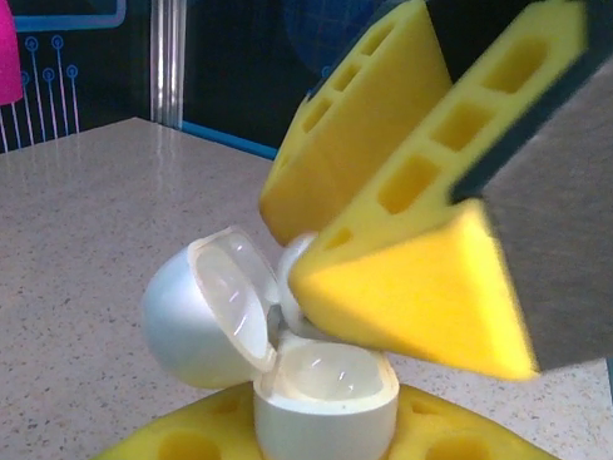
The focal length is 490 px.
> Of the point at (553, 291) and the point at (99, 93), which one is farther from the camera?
the point at (99, 93)
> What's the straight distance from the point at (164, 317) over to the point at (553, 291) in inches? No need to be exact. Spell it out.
two inches
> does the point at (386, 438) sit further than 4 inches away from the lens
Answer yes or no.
no
